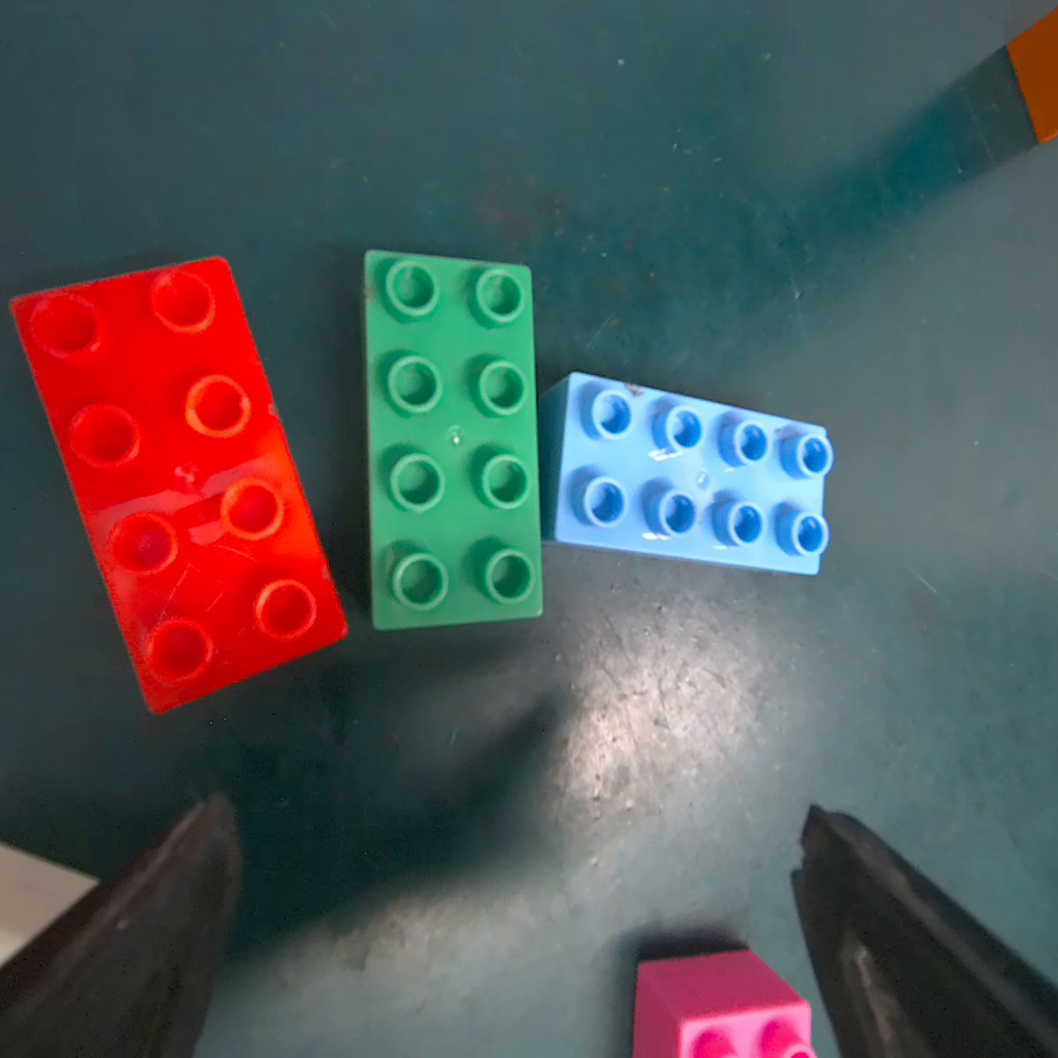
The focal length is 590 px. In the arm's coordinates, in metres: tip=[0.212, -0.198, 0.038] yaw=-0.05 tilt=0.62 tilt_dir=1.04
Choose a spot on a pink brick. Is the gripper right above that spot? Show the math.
Pink brick: pixel (713, 1004)
Where the gripper would land: (477, 786)
Error right in the picture ~ 0.044 m
Error up in the picture ~ -0.039 m
Picture right, in the arm's axes = (cos(yaw), sin(yaw)) = (cos(-0.05), sin(-0.05)) = (0.999, -0.050)
Picture up, in the arm's axes = (-sin(yaw), cos(yaw)) = (0.050, 0.999)
Move = error right * picture right + error up * picture up = 0.044 * (0.999, -0.050) + (-0.039) * (0.050, 0.999) = (0.042, -0.041) m
Target = tip + move = (0.212, -0.198) + (0.042, -0.041) = (0.254, -0.239) m
Distance to move = sqrt(0.042**2 + (-0.041)**2) = 0.059 m
Lined up (within 0.02 m)? 0.059 >= 0.02, so no
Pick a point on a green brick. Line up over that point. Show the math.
Green brick: pixel (449, 314)
Where the gripper would land: (477, 786)
Error right in the picture ~ -0.010 m
Error up in the picture ~ 0.086 m
Picture right, in the arm's axes = (cos(yaw), sin(yaw)) = (cos(-0.05), sin(-0.05)) = (0.999, -0.050)
Picture up, in the arm's axes = (-sin(yaw), cos(yaw)) = (0.050, 0.999)
Move = error right * picture right + error up * picture up = -0.010 * (0.999, -0.050) + 0.086 * (0.050, 0.999) = (-0.006, 0.086) m
Target = tip + move = (0.212, -0.198) + (-0.006, 0.086) = (0.206, -0.112) m
Distance to move = sqrt((-0.006)**2 + 0.086**2) = 0.086 m
Lined up before moving (within 0.02 m)? 0.086 >= 0.02, so no
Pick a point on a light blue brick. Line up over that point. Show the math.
Light blue brick: pixel (672, 475)
Where the gripper would land: (477, 786)
Error right in the picture ~ 0.035 m
Error up in the picture ~ 0.060 m
Picture right, in the arm's axes = (cos(yaw), sin(yaw)) = (cos(-0.05), sin(-0.05)) = (0.999, -0.050)
Picture up, in the arm's axes = (-sin(yaw), cos(yaw)) = (0.050, 0.999)
Move = error right * picture right + error up * picture up = 0.035 * (0.999, -0.050) + 0.060 * (0.050, 0.999) = (0.038, 0.058) m
Target = tip + move = (0.212, -0.198) + (0.038, 0.058) = (0.250, -0.140) m
Distance to move = sqrt(0.038**2 + 0.058**2) = 0.069 m
Lined up before moving (within 0.02 m)? 0.069 >= 0.02, so no
